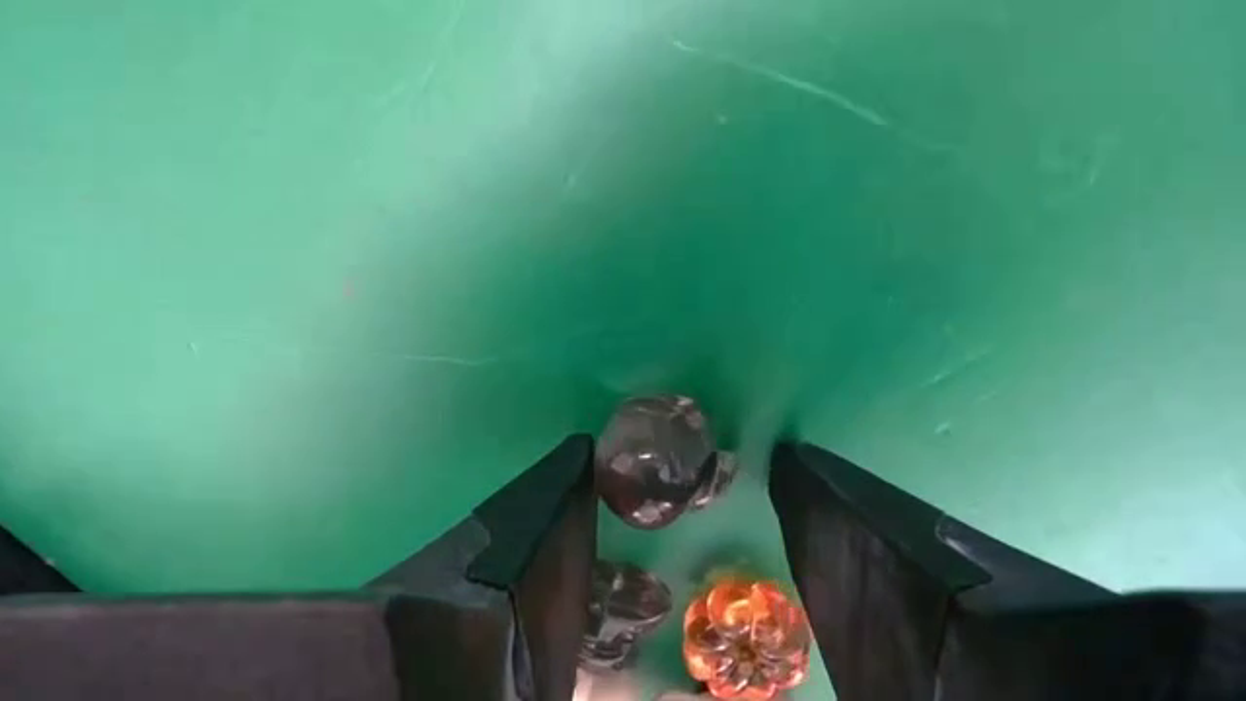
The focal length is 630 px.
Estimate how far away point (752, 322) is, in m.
0.094
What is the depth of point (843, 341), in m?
0.095
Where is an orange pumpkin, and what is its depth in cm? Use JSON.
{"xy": [744, 631], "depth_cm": 11.2}
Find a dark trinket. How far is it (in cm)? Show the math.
Location: (657, 462)
Endpoints: (601, 495), (707, 426)
Apparent size = √((707 − 601)² + (495 − 426)²) = 126 px
Real size ≈ 1.9 cm
Depth = focal length × real size / apparent size = 630 × 1.9 / 126 = 9.5 cm
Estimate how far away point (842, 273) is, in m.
0.091
